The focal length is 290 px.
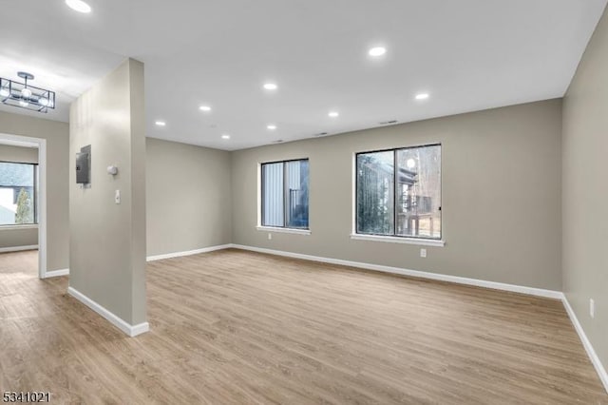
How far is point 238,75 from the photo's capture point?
3.17 metres

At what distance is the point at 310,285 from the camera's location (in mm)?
4461

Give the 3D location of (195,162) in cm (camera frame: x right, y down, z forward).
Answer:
(-261, -97, 707)

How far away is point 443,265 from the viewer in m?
4.70

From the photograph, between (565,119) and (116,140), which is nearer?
(116,140)

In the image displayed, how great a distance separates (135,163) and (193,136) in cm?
359

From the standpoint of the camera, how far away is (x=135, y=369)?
88.4 inches

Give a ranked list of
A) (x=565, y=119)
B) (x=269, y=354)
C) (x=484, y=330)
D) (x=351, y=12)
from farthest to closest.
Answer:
1. (x=565, y=119)
2. (x=484, y=330)
3. (x=269, y=354)
4. (x=351, y=12)

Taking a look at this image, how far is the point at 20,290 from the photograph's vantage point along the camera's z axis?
4168 mm

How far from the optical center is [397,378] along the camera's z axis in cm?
214

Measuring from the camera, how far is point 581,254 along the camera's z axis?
2758 mm

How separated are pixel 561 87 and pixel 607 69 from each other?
1770mm

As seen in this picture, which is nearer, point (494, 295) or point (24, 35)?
point (24, 35)

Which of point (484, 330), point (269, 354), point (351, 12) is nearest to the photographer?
point (351, 12)

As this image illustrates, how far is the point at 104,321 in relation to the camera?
3.09m

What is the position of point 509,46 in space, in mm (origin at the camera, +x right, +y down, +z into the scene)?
(1766, -1342, 2527)

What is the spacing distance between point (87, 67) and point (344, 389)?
3724 millimetres

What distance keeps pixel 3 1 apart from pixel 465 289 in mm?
5526

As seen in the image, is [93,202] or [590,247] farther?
[93,202]

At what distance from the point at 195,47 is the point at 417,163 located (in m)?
3.94

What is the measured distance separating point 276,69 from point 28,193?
28.6ft

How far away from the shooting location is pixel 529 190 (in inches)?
157

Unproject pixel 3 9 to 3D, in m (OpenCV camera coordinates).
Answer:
(-2.11, -1.35, 2.07)
